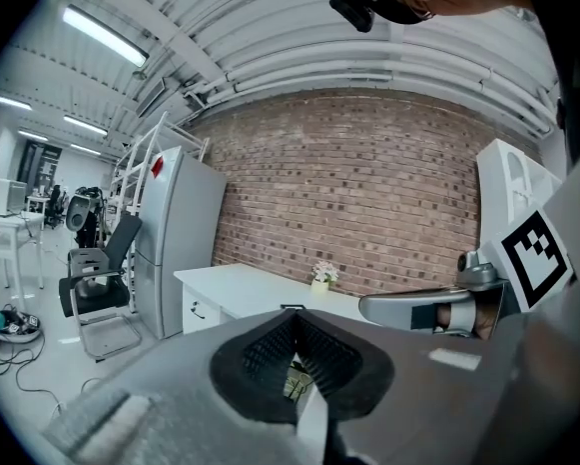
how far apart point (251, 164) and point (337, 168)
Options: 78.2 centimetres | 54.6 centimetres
78.2 centimetres
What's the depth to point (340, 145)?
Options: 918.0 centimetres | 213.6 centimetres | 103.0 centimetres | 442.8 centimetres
103.0 centimetres
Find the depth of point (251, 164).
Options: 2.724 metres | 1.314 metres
1.314 metres
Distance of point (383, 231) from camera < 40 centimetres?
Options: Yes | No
No
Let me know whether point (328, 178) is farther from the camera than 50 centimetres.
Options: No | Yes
Yes
